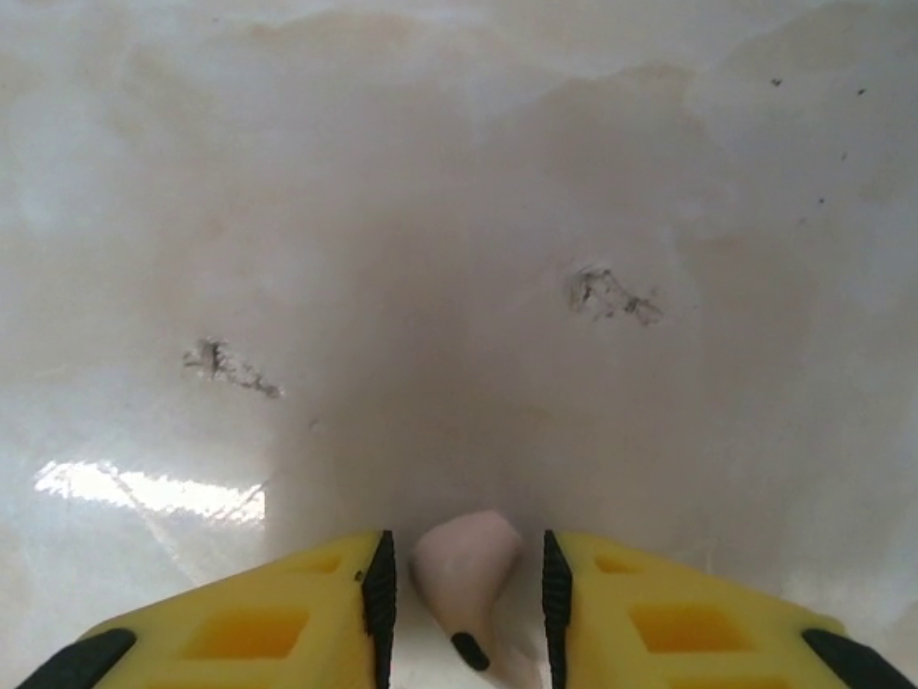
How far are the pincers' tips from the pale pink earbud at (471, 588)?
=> 3 millimetres.
